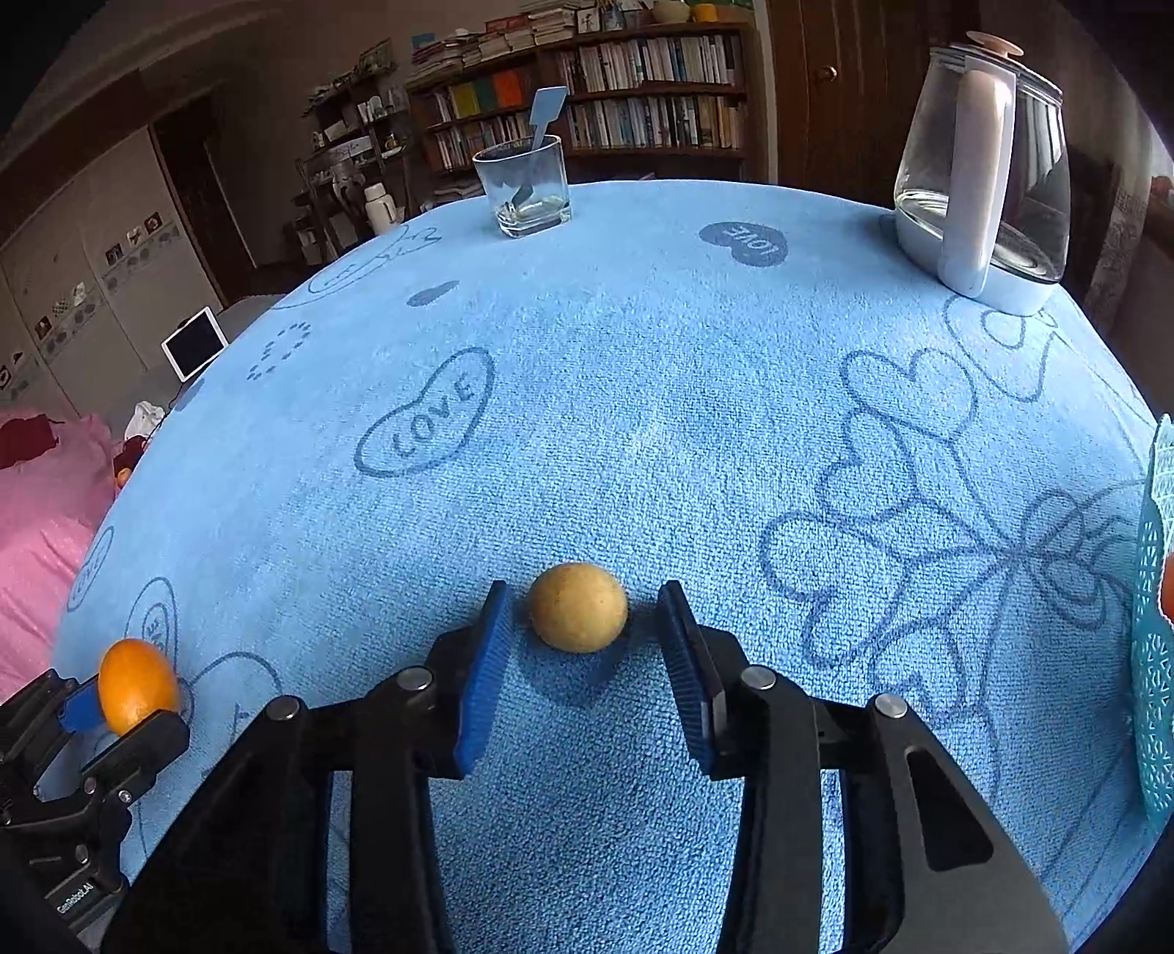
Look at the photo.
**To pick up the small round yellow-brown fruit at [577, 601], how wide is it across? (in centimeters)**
~2.6 cm.

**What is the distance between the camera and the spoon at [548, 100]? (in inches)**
~8.8 in.

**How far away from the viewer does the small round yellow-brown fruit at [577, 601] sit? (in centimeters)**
~11.0 cm.

